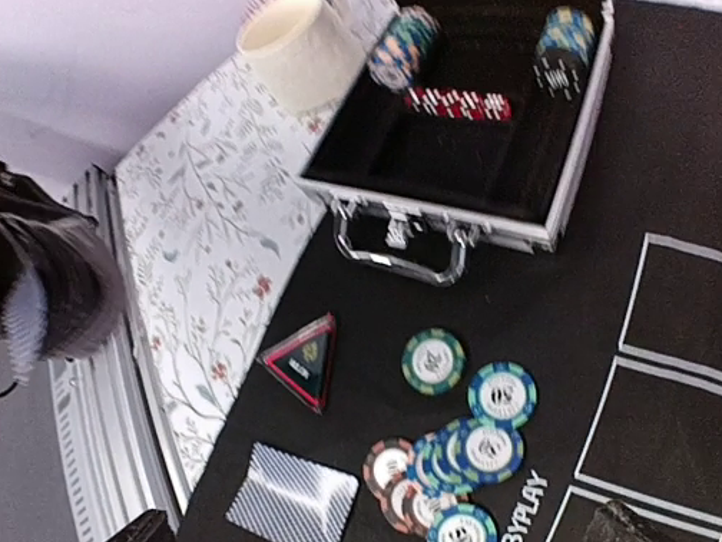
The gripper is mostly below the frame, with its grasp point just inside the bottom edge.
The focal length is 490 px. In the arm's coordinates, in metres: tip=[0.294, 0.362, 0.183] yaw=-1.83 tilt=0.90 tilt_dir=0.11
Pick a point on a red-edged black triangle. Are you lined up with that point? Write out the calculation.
Red-edged black triangle: at (298, 360)
Spot straight below the gripper: (520, 494)
Gap right in the picture: about -0.148 m
Gap up in the picture: about 0.096 m
Picture right, in the arm's axes = (cos(yaw), sin(yaw)) = (cos(-1.83), sin(-1.83)) = (-0.256, -0.967)
Picture up, in the arm's axes = (-sin(yaw), cos(yaw)) = (0.967, -0.256)
Move = gap right * picture right + gap up * picture up = -0.148 * (-0.256, -0.967) + 0.096 * (0.967, -0.256) = (0.131, 0.119) m
Goal = tip + move = (0.294, 0.362) + (0.131, 0.119) = (0.425, 0.481) m
Length of the move = sqrt(0.131^2 + 0.119^2) = 0.177 m
Lined up (within 0.02 m)? 0.177 >= 0.02, so no
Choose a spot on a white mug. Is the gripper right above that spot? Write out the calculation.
White mug: at (298, 45)
Spot straight below the gripper: (520, 494)
Gap right in the picture: about -0.127 m
Gap up in the picture: about 0.351 m
Picture right, in the arm's axes = (cos(yaw), sin(yaw)) = (cos(-1.83), sin(-1.83)) = (-0.256, -0.967)
Picture up, in the arm's axes = (-sin(yaw), cos(yaw)) = (0.967, -0.256)
Move = gap right * picture right + gap up * picture up = -0.127 * (-0.256, -0.967) + 0.351 * (0.967, -0.256) = (0.372, 0.033) m
Goal = tip + move = (0.294, 0.362) + (0.372, 0.033) = (0.666, 0.395) m
Length of the move = sqrt(0.372^2 + 0.033^2) = 0.373 m
Lined up (within 0.02 m)? 0.373 >= 0.02, so no
